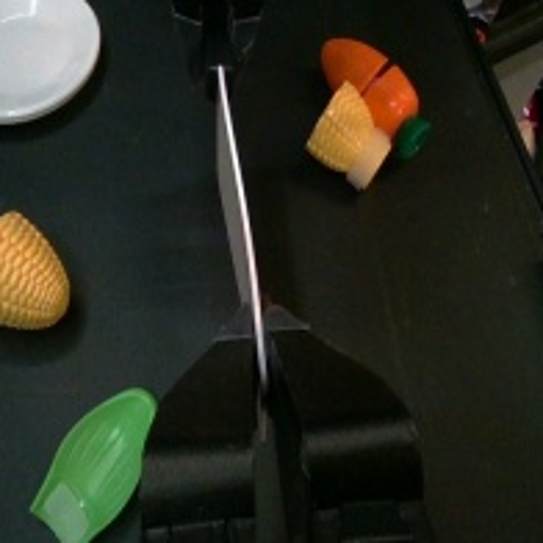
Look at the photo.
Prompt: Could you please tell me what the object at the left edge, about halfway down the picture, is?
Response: A piece of yellow toy corn

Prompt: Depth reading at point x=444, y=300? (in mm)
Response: 274 millimetres

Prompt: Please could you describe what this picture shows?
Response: A black gripper with a thin blade-like piece between its jaws is over a dark surface with toy corn pieces, a toy carrot, a green husk-like piece and a white dish.

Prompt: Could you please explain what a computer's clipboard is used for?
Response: It temporarily holds copied or cut content so that it can be pasted elsewhere.

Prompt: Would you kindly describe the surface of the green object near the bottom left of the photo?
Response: It has raised ridges running along its length.

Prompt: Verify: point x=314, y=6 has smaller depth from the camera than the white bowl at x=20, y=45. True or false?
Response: false

